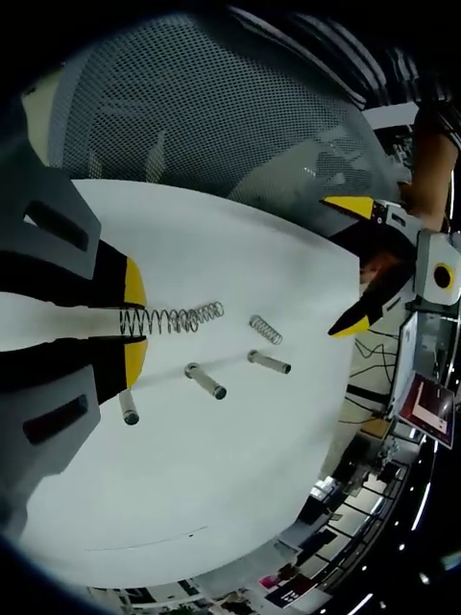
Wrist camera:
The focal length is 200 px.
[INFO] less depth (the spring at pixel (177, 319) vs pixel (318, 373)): the spring at pixel (177, 319)
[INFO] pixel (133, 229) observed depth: 155 millimetres
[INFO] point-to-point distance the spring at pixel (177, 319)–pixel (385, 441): 5182 millimetres
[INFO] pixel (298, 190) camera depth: 245 millimetres
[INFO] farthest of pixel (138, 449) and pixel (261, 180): pixel (261, 180)
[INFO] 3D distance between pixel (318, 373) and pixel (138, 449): 338 millimetres
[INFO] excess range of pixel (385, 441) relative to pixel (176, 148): 2703 millimetres
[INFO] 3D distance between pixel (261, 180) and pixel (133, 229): 175 millimetres
